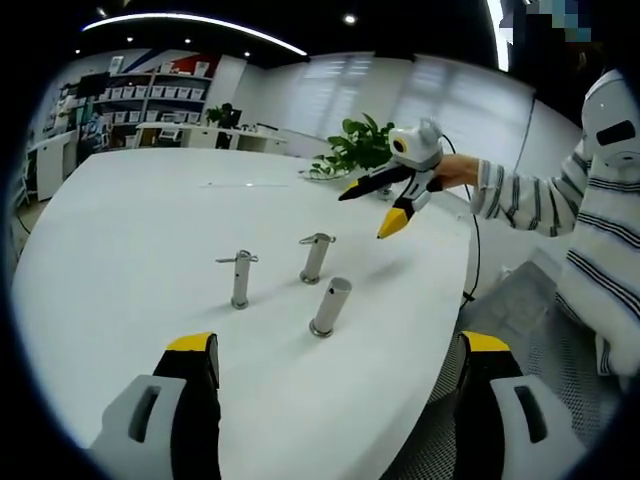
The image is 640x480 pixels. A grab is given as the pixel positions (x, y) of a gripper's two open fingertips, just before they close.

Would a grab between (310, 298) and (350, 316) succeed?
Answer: Yes

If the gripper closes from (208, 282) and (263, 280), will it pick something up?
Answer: Yes

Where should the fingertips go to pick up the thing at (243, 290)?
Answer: [[223, 266], [259, 294]]

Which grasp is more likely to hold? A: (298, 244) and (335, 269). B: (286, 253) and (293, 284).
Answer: A

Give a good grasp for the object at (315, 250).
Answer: [[294, 253], [334, 261]]

